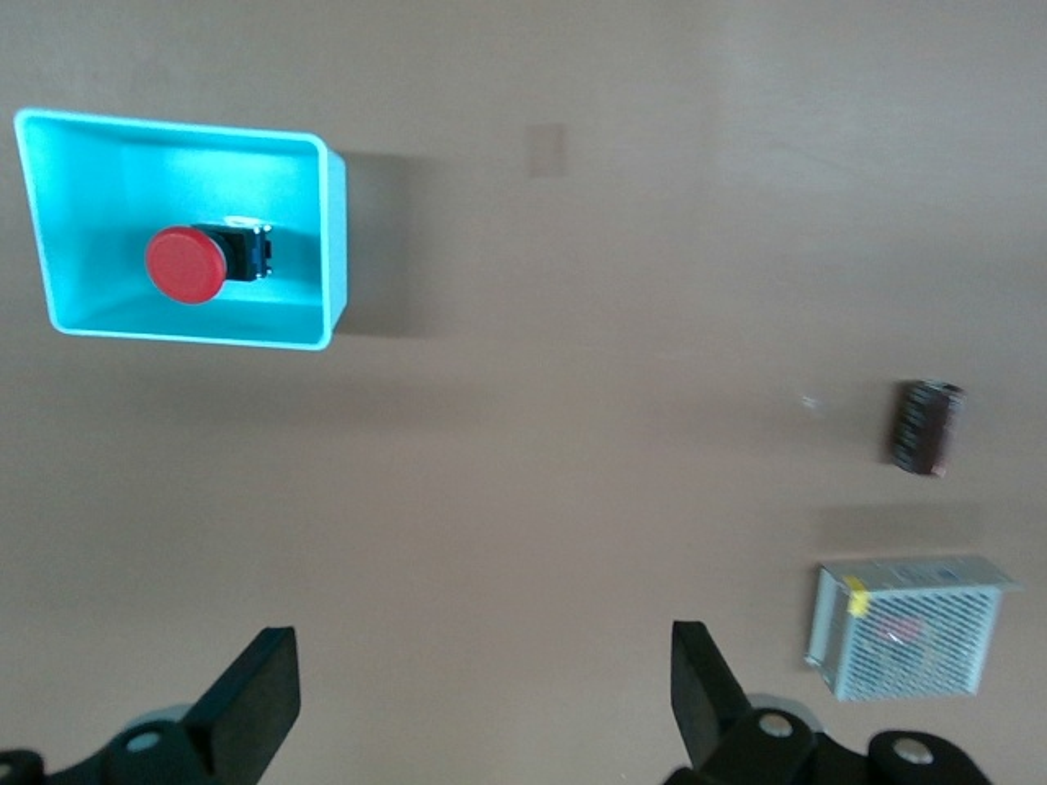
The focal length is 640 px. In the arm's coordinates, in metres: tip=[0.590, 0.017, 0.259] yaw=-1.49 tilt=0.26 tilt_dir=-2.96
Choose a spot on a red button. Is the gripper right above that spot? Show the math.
Red button: at (184, 257)
Spot straight below the gripper: (500, 355)
Gap right in the picture: about -0.153 m
Gap up in the picture: about 0.078 m
Picture right, in the arm's axes = (cos(yaw), sin(yaw)) = (cos(-1.49), sin(-1.49)) = (0.081, -0.997)
Picture up, in the arm's axes = (-sin(yaw), cos(yaw)) = (0.997, 0.081)
Move = gap right * picture right + gap up * picture up = -0.153 * (0.081, -0.997) + 0.078 * (0.997, 0.081) = (0.065, 0.159) m
Goal = tip + move = (0.590, 0.017) + (0.065, 0.159) = (0.655, 0.176) m
Length of the move = sqrt(0.065^2 + 0.159^2) = 0.172 m
Lined up (within 0.02 m)? 0.172 >= 0.02, so no
